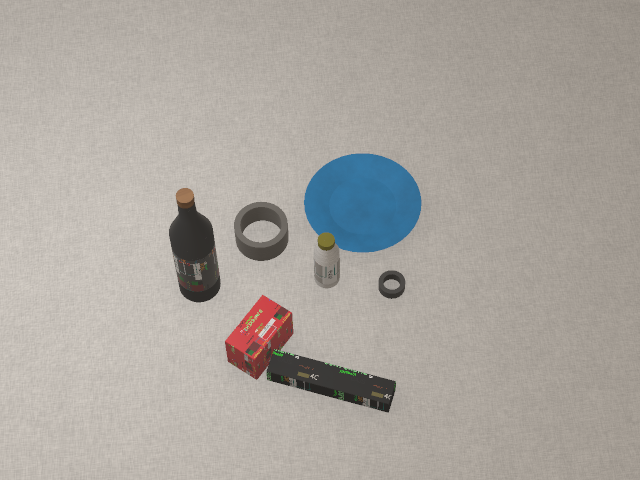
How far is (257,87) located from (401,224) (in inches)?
16.83

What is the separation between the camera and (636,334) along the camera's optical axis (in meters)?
2.660

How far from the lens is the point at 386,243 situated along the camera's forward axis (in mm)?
2747

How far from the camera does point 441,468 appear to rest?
2535 millimetres

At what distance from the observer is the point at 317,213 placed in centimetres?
278.6

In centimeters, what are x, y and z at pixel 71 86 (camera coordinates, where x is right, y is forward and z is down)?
(-49.3, 296.0, -30.4)

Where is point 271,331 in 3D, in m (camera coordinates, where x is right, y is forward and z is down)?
(-0.084, 2.583, 0.158)

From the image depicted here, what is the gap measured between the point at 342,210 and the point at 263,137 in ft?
0.749

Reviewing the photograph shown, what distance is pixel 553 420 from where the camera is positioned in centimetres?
257.8

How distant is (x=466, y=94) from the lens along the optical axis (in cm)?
293.6

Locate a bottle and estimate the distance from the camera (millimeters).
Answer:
(194, 250), 2548 millimeters

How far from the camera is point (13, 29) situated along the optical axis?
3.036 meters

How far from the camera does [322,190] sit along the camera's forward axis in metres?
2.814

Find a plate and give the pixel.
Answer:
(363, 202)

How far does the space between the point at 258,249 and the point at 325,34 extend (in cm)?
54.3

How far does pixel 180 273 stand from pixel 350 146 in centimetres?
45.7

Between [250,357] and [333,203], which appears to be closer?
[250,357]

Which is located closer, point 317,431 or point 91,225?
point 317,431

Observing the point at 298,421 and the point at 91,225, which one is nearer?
the point at 298,421
